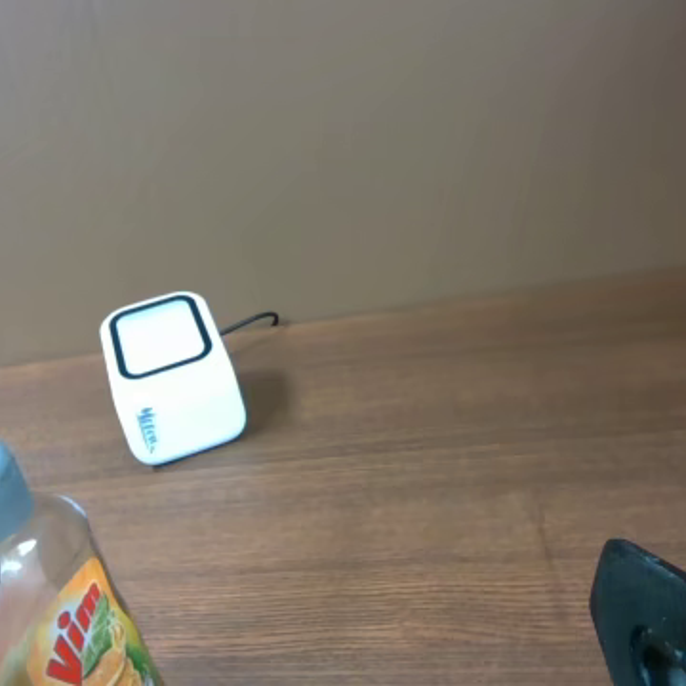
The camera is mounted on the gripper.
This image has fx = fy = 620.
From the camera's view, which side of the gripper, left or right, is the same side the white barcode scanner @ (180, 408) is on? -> left
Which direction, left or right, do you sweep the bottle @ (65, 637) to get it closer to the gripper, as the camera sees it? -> right
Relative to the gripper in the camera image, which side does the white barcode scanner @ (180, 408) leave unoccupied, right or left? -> right
